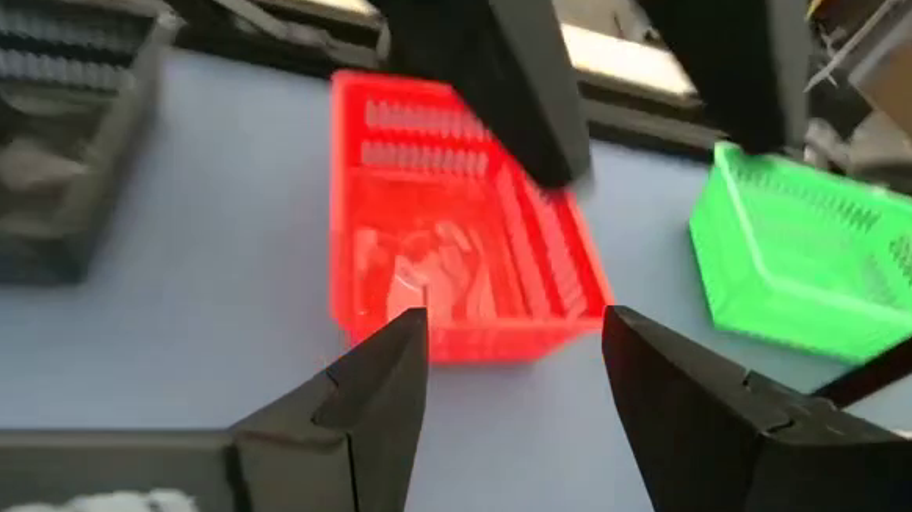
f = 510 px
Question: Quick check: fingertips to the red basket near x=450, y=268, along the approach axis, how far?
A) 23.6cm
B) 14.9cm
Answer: B

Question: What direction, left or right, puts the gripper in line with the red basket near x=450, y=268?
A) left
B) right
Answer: A

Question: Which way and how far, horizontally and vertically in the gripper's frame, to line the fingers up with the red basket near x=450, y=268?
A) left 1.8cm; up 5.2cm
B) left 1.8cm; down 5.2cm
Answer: B

